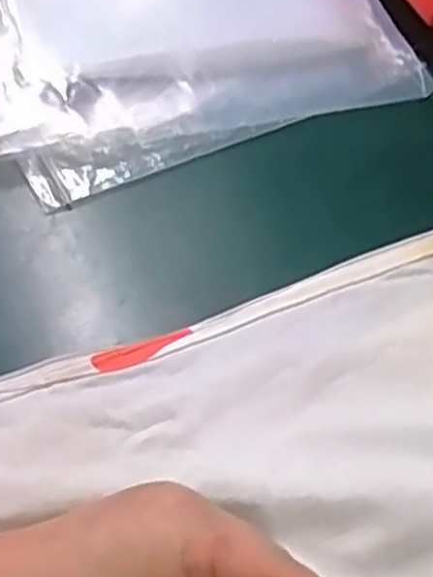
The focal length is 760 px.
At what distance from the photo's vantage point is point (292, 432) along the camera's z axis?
0.32 metres

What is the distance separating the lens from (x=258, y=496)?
0.994 ft

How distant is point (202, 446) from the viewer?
1.042 feet

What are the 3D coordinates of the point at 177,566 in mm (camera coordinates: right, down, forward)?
(-12, 89, 236)

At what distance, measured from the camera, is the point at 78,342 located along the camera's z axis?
1.178 feet

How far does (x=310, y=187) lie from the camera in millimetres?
407

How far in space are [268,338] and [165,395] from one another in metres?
0.06

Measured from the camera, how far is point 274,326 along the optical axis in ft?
1.18

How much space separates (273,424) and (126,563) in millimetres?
109

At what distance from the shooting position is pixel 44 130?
0.42 m

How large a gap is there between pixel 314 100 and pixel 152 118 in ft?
0.32

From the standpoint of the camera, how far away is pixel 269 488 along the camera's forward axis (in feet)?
1.00

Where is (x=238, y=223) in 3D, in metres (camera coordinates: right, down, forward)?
(0.012, -0.032, 0.400)

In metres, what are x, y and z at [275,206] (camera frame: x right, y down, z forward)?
(0.031, -0.042, 0.403)

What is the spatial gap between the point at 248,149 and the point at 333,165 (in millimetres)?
48

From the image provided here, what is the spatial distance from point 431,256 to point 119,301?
0.16 metres

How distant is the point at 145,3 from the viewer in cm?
47.9
